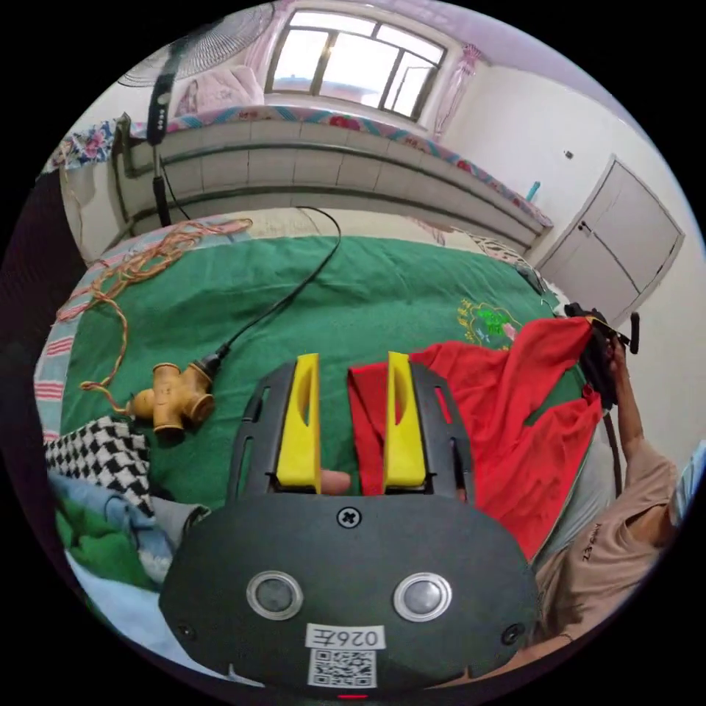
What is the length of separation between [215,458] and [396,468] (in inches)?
8.37

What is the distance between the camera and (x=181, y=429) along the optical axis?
0.182 meters

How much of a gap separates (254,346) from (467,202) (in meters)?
1.699

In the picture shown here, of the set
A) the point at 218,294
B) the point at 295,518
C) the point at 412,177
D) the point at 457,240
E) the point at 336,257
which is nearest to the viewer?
the point at 295,518

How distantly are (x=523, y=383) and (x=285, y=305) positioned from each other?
46.5cm

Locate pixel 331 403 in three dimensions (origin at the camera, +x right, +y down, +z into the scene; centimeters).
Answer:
(-2.8, 5.2, 24.2)

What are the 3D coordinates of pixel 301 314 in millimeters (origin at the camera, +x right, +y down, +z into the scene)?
(-83, -69, 307)

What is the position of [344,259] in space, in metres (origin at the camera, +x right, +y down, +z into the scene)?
(-0.021, -0.194, 0.375)

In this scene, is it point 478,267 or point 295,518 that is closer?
point 295,518

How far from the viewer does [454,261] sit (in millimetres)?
503

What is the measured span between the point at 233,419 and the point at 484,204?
1.936m

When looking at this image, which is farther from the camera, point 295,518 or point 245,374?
point 245,374

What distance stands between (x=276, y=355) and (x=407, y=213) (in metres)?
1.354

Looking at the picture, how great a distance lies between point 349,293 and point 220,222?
403mm

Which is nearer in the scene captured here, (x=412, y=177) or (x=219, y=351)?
(x=219, y=351)

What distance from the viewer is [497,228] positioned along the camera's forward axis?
1.403m

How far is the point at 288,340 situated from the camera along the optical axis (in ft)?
0.905

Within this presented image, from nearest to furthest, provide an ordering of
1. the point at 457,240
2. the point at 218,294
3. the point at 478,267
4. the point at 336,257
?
the point at 218,294 < the point at 336,257 < the point at 478,267 < the point at 457,240

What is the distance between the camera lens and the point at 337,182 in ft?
2.760

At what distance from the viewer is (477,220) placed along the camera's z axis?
1284 mm

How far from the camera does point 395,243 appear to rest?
459 mm

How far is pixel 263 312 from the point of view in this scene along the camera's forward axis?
0.285 metres

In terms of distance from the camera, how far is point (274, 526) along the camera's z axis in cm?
4.2
